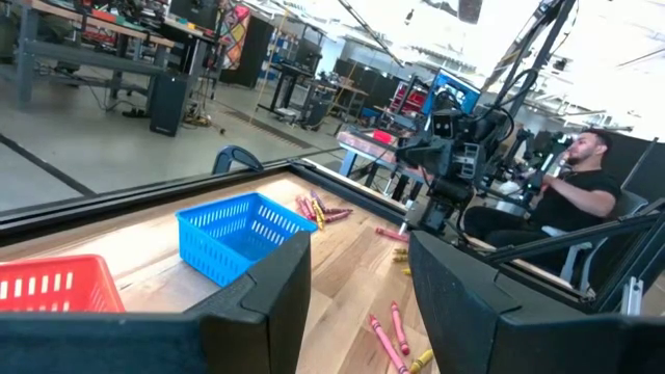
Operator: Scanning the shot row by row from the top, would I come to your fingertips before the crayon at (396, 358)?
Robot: yes
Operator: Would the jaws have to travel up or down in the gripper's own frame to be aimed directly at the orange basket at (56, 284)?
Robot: down
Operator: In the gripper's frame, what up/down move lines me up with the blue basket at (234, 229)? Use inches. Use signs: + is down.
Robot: 6.1
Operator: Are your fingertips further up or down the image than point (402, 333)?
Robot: up
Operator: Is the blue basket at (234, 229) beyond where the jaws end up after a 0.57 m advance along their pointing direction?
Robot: no
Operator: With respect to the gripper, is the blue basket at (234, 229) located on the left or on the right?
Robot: left
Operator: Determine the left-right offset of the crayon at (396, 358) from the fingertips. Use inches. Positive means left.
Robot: -2.2
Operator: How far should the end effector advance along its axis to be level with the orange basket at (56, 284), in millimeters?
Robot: 110
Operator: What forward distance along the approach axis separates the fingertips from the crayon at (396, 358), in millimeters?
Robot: 176
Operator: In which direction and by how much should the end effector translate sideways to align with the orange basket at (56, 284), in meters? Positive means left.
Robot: 0.216
